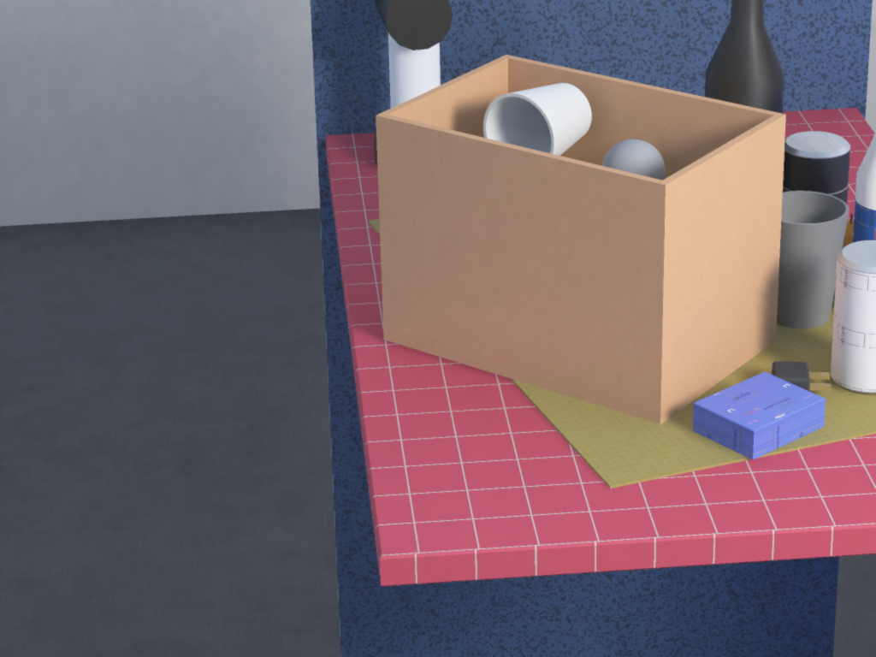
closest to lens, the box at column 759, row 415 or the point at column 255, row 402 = the box at column 759, row 415
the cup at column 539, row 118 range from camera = 2.15 meters
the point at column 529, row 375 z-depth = 2.05 meters
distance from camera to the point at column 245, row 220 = 4.51 meters
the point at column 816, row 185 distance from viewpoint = 2.23 meters
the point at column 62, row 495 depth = 3.53 meters
